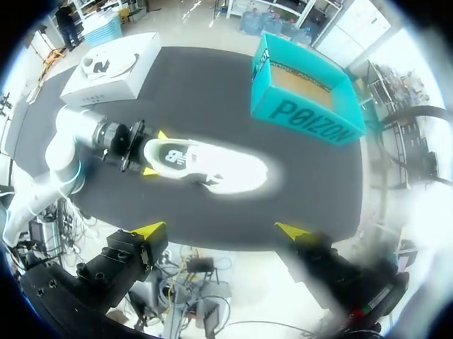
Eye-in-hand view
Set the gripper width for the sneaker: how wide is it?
89 mm
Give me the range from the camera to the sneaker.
311 mm
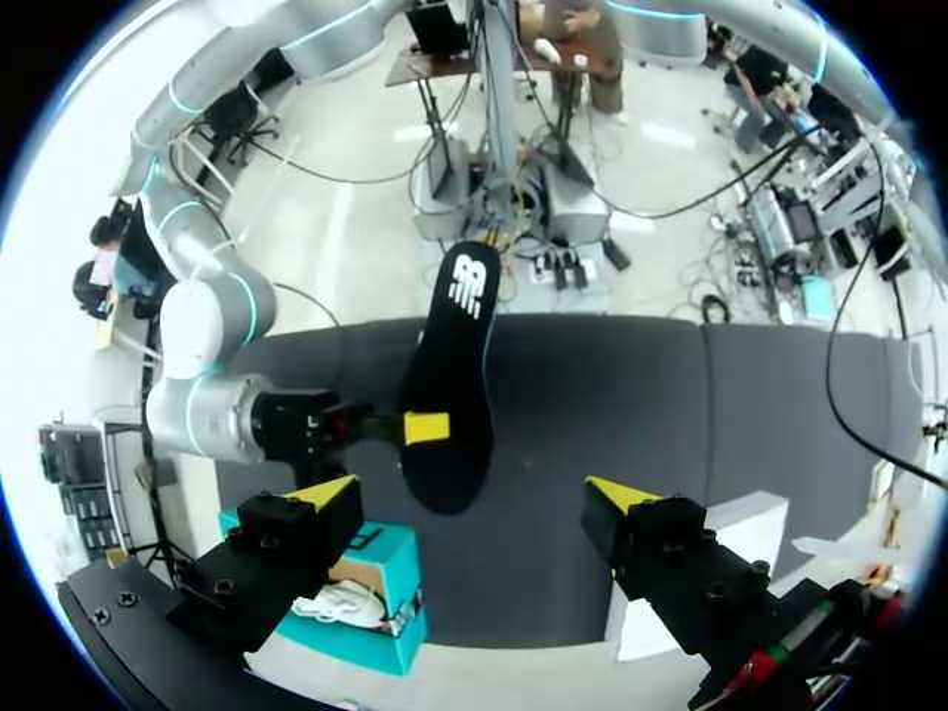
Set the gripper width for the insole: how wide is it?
72 mm
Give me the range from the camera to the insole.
278 mm
